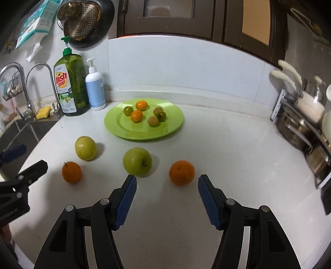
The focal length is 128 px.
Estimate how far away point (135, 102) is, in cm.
40.1
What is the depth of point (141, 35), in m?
0.339
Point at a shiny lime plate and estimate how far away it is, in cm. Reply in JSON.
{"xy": [122, 126], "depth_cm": 31.4}
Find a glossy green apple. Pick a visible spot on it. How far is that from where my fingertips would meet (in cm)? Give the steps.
Where the fingertips would meet: at (168, 177), depth ≈ 12.9 cm
Glossy green apple: at (137, 161), depth ≈ 18.9 cm
Ahead = object depth − fingertip depth = 18.9 − 12.9 = 6.0 cm
Right of the fingertips ≈ -4.6 cm
Down from the fingertips ≈ -0.7 cm
Distance = √(ahead² + right² + down²) = √(6.0² + (-4.6)² + (-0.7)²) = 7.6 cm
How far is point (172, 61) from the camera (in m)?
0.364
